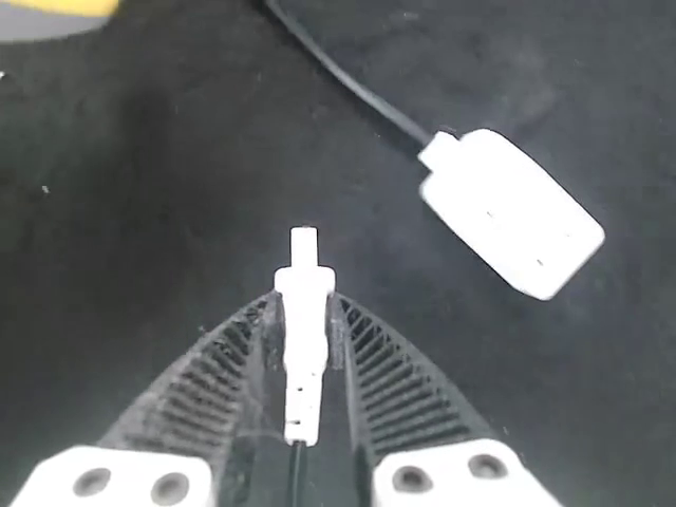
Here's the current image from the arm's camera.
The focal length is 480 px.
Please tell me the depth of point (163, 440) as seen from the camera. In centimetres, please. 8.1 cm.
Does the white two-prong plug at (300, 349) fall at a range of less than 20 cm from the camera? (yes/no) Yes.
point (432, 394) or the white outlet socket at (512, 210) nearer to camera Point (432, 394).
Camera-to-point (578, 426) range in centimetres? 17.8 cm.
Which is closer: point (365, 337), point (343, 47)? Point (365, 337).
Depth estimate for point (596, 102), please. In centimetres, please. 16.6 cm.
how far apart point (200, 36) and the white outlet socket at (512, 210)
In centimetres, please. 11.3 cm.
